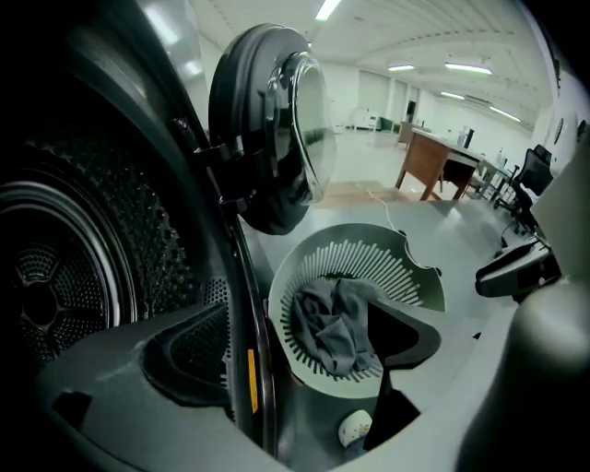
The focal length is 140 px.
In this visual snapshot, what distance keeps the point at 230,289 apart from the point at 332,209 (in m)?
0.73

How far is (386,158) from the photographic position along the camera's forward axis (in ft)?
7.49

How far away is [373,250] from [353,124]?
6.29m

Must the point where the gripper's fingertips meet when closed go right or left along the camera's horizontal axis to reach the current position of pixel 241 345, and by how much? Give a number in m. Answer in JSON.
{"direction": "left", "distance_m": 0.092}

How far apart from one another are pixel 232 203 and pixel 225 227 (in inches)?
1.45

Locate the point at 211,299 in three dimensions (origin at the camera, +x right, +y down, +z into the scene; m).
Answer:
(-0.129, 0.093, 0.175)

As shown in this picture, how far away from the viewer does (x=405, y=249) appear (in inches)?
11.48

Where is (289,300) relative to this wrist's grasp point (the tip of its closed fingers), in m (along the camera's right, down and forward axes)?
(-0.033, 0.109, 0.217)

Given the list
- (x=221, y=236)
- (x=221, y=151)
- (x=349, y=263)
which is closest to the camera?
(x=221, y=151)

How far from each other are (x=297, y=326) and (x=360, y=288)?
0.20 meters

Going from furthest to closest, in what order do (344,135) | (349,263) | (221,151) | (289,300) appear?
(344,135) > (349,263) > (289,300) > (221,151)

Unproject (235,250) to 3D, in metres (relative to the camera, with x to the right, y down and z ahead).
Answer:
(-0.099, 0.023, 0.206)

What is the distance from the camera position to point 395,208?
0.79 meters

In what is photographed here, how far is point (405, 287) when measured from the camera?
1.004ft

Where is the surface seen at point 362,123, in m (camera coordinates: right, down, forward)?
(2.507, -4.419, 4.349)

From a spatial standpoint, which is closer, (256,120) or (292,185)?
(256,120)

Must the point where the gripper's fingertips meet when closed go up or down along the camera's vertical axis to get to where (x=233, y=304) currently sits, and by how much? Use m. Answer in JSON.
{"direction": "down", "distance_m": 0.048}

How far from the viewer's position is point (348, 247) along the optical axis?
0.38 metres

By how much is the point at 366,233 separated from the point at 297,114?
29.3cm

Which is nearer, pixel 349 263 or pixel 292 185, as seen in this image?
pixel 292 185

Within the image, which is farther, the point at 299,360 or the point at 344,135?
the point at 344,135

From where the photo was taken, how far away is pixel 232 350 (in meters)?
0.15

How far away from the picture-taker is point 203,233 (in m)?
0.15

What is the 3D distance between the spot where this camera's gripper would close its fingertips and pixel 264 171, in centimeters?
15.2

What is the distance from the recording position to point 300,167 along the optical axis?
0.19m

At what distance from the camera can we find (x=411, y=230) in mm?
653

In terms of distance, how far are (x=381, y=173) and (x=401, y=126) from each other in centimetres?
226.9
